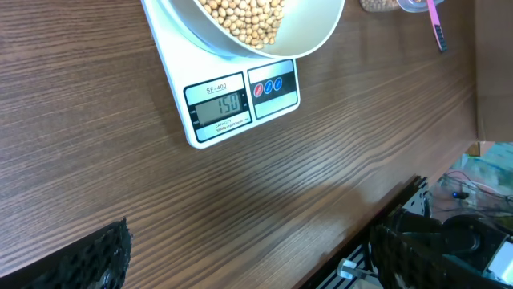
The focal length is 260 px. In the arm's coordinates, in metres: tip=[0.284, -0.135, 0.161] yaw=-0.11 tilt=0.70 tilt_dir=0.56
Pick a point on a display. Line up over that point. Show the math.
Display: at (220, 107)
Where the gripper would land: (151, 172)
Error right in the image ≈ 0.062 m
Error up in the image ≈ 0.062 m
Image right, in the arm's axes = (cos(yaw), sin(yaw)) = (cos(-0.11), sin(-0.11)) = (0.994, -0.110)
Image up, in the arm's axes = (-sin(yaw), cos(yaw)) = (0.110, 0.994)
Move = error right × image right + error up × image up = 0.062 × (0.994, -0.110) + 0.062 × (0.110, 0.994) = (0.068, 0.055) m
Target = tip + move = (0.284, -0.135) + (0.068, 0.055) = (0.352, -0.080) m
Length of the move = √(0.068² + 0.055²) = 0.087 m
Lined up to begin with (within 0.02 m)? 0.087 ≥ 0.02, so no
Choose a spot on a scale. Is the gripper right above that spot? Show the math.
Scale: at (236, 91)
Where the gripper would land: (151, 172)
Error right in the image ≈ 0.079 m
Error up in the image ≈ 0.080 m
Image right, in the arm's axes = (cos(yaw), sin(yaw)) = (cos(-0.11), sin(-0.11)) = (0.994, -0.110)
Image up, in the arm's axes = (-sin(yaw), cos(yaw)) = (0.110, 0.994)
Move = error right × image right + error up × image up = 0.079 × (0.994, -0.110) + 0.080 × (0.110, 0.994) = (0.087, 0.071) m
Target = tip + move = (0.284, -0.135) + (0.087, 0.071) = (0.371, -0.064) m
Length of the move = √(0.087² + 0.071²) = 0.112 m
Lined up (within 0.02 m)? 0.112 ≥ 0.02, so no
